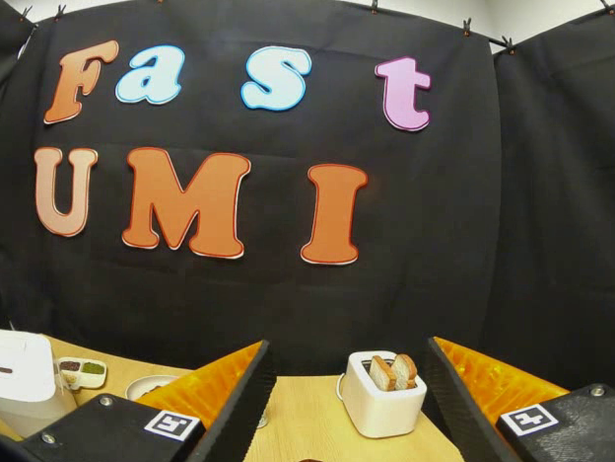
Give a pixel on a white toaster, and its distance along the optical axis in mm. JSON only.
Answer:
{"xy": [383, 400], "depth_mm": 477}

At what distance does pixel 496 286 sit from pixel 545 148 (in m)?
0.526

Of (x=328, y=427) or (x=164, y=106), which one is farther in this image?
(x=164, y=106)

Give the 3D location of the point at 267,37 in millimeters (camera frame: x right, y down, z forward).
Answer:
(-145, -660, 796)

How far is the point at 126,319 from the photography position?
82.9cm

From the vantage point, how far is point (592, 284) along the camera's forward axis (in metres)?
0.544

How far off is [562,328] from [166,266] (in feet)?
3.619

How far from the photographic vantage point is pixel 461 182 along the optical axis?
872 mm

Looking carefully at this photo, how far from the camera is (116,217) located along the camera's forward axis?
80.9cm

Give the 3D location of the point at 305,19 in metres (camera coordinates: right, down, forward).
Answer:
(-0.034, -0.760, 0.805)

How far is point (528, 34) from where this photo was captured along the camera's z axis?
2.842ft

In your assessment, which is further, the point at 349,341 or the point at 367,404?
the point at 349,341

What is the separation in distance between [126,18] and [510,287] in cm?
167.3

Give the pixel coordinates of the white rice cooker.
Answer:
(13, 376)

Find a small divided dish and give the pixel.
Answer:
(83,373)

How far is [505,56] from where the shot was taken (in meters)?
0.887

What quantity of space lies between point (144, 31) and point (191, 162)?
0.590 metres

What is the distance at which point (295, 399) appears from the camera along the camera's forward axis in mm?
679

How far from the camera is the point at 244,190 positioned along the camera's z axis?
2.711 feet

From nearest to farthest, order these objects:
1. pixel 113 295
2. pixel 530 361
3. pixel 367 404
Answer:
pixel 367 404, pixel 530 361, pixel 113 295
